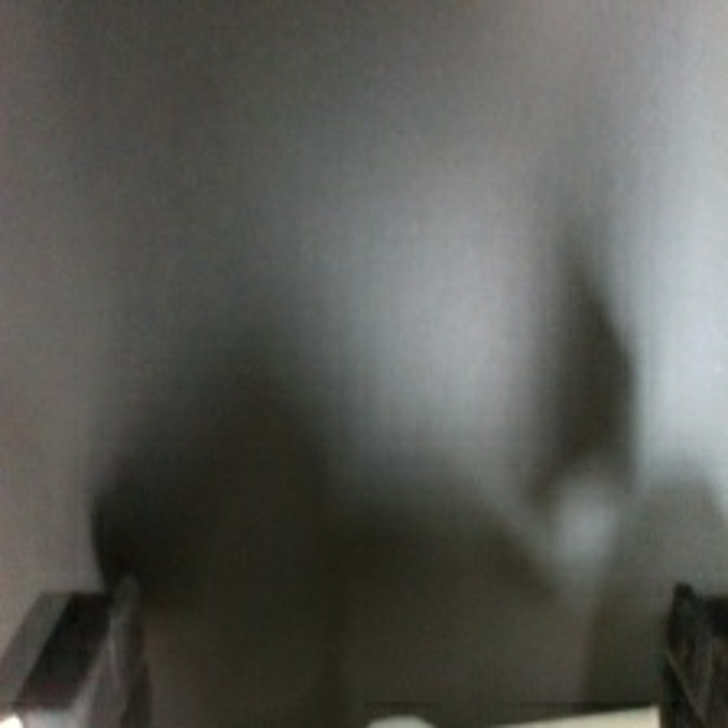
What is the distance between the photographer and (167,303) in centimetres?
7.7

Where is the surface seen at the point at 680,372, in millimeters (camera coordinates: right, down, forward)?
(55, 1, 90)

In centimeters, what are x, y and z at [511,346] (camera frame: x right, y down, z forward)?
(2.4, -0.1, 8.5)

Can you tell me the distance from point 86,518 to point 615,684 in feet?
0.339

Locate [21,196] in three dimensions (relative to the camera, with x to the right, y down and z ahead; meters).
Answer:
(-0.048, -0.012, 0.071)

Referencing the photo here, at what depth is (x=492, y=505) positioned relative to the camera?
3.66 inches

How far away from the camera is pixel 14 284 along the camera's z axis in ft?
0.241

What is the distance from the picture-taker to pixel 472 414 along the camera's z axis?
8.8 cm

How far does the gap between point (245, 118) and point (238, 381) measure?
0.023 metres

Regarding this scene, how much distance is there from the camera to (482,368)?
8.6 centimetres

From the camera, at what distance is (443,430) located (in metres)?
0.088

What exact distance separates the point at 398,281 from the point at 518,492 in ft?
0.108

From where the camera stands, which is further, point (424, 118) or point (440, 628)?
point (440, 628)

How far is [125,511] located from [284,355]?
0.030 meters

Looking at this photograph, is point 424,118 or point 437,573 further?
point 437,573

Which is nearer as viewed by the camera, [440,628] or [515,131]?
[515,131]

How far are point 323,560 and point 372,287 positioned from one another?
30 millimetres

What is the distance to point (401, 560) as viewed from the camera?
9.3cm

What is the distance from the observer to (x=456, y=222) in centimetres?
7.9

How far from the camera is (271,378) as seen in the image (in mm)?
82

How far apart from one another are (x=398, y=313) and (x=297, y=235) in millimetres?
17
